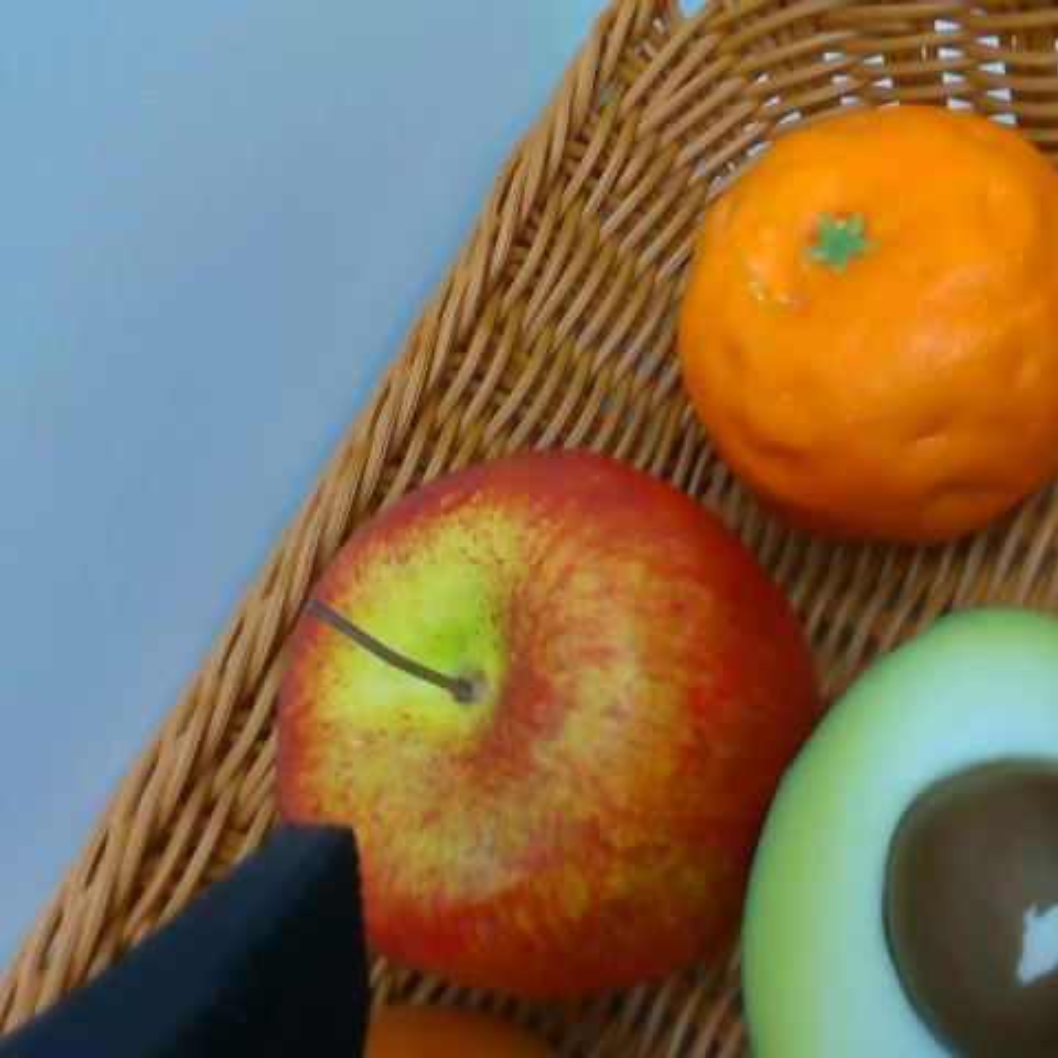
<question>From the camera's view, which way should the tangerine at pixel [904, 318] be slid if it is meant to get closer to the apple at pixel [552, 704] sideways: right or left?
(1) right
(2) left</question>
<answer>(2) left</answer>
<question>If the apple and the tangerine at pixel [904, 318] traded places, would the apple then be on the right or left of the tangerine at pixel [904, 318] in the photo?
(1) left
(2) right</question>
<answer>(2) right</answer>
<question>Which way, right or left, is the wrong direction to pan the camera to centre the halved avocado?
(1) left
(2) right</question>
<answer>(1) left</answer>
